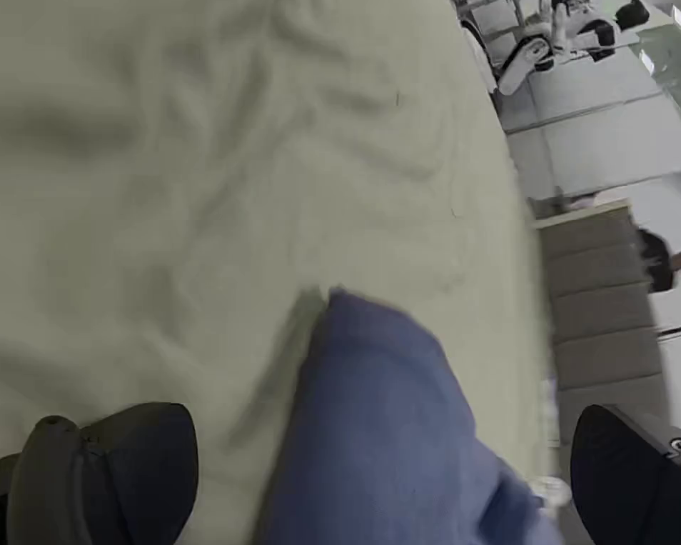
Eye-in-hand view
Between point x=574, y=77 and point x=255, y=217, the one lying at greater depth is point x=574, y=77.
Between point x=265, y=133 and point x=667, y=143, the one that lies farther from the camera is point x=667, y=143.
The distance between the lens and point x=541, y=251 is 1.3 m.
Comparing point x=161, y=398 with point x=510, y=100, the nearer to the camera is point x=161, y=398.
